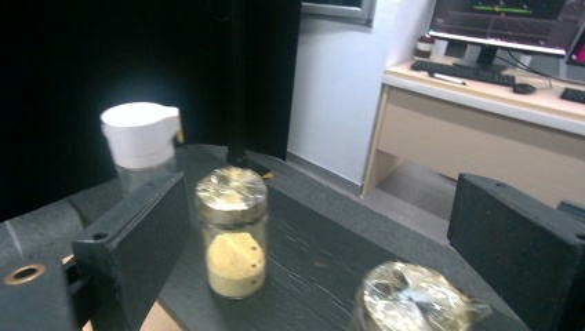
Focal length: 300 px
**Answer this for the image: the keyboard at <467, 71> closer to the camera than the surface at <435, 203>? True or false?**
true

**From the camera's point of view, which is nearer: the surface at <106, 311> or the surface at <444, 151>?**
the surface at <106, 311>

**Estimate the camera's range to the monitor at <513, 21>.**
approximately 1.44 meters

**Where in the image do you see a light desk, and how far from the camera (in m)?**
<482, 117>, 1.28 meters

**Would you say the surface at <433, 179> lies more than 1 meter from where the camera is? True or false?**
true

